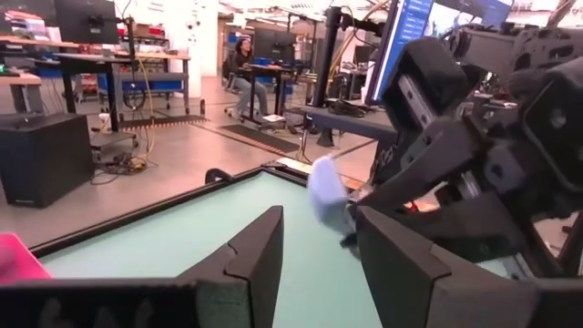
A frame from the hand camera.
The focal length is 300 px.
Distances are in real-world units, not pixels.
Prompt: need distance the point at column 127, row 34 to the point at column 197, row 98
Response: Roughly 7.6ft.

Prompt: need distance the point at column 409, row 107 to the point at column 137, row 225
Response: Roughly 1.9ft.

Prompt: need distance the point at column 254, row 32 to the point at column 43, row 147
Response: Roughly 10.3ft.

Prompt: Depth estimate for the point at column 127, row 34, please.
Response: Roughly 10.0ft.

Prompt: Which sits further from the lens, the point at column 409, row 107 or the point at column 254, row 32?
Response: The point at column 254, row 32.

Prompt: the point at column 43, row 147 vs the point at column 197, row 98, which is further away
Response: The point at column 197, row 98.

